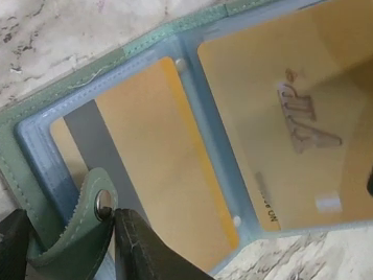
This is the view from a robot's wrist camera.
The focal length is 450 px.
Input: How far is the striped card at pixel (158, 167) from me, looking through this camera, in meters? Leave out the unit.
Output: 0.171
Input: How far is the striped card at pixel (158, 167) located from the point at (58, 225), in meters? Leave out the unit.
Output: 0.043
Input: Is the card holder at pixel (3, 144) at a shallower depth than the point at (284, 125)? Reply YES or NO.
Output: YES.
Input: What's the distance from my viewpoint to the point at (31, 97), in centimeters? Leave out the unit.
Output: 14.0
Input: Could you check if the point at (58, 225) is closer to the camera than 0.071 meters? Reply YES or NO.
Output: NO.
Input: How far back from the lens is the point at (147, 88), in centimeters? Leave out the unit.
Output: 16.5
